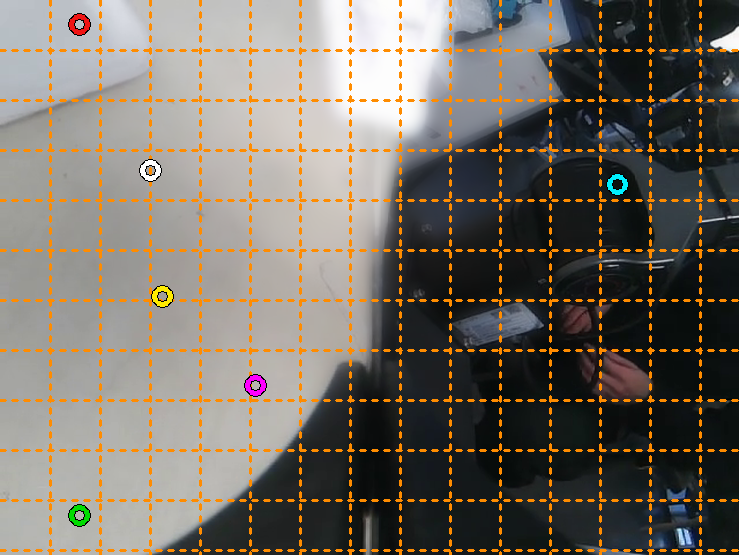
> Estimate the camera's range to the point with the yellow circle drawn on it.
roughly 27.9 cm
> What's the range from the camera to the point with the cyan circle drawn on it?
roughly 38.2 cm
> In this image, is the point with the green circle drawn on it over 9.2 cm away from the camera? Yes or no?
yes
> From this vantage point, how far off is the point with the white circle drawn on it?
roughly 30.5 cm
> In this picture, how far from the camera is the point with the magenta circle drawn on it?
roughly 30.3 cm
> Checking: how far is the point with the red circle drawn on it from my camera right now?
roughly 30.3 cm
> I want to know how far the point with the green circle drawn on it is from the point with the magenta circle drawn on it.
roughly 10.4 cm
